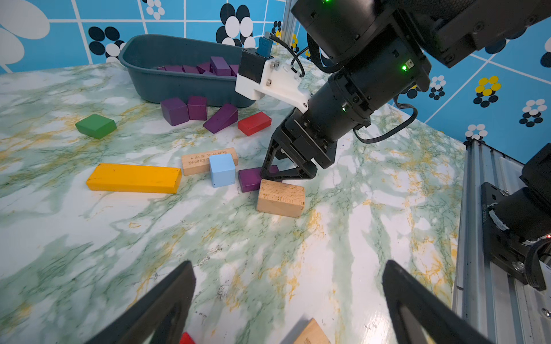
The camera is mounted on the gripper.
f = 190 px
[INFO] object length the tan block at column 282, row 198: 2 inches
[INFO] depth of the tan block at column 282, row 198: 10 inches
